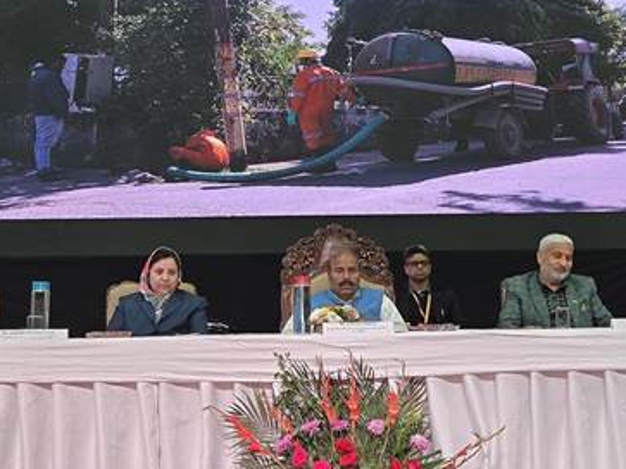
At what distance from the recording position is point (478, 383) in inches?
140

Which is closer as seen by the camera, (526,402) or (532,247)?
(526,402)

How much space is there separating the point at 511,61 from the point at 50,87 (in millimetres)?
2711

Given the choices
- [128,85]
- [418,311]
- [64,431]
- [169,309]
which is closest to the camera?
[64,431]

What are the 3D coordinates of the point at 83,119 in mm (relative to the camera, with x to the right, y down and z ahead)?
(-1324, -662, 6440)

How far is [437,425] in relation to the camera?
3518mm

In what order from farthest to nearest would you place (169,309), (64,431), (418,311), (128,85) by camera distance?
1. (128,85)
2. (418,311)
3. (169,309)
4. (64,431)

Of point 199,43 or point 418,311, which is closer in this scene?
point 418,311

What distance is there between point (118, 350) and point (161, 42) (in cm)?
340

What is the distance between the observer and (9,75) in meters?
6.37

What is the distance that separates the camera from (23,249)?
6.36 metres

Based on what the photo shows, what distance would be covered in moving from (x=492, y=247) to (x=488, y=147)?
60 centimetres

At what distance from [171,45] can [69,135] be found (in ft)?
2.58

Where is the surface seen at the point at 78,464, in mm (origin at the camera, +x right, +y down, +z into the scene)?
(-731, 717, 3488)

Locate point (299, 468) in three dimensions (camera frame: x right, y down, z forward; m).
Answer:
(-0.04, 0.68, 3.27)

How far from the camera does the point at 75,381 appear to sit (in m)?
3.46

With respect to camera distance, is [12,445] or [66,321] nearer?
[12,445]

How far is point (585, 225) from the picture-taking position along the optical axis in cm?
660

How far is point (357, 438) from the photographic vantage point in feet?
10.8

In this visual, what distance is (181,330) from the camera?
4.33m

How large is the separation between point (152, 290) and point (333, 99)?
2506mm

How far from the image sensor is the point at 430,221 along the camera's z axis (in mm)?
6538

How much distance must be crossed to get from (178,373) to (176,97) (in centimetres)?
330
